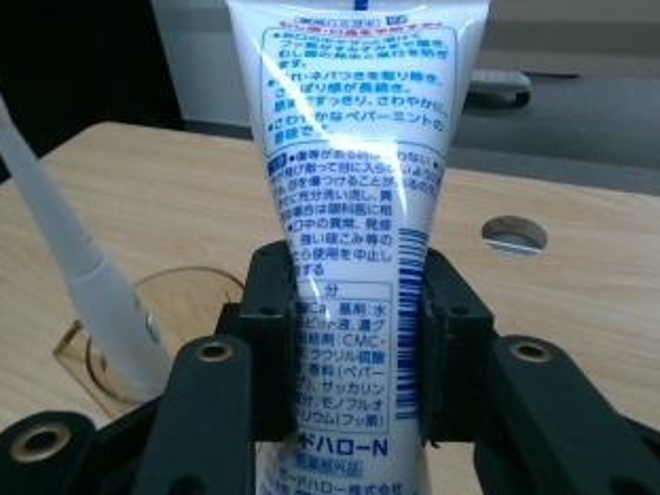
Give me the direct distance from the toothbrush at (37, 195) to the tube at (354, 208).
about 10.8 cm
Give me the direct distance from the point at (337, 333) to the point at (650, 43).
about 135.1 cm
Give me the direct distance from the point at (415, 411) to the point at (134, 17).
about 158.3 cm
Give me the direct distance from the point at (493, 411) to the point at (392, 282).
about 2.7 cm
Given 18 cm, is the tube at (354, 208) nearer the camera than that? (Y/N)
Y
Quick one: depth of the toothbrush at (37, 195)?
about 13.6 cm
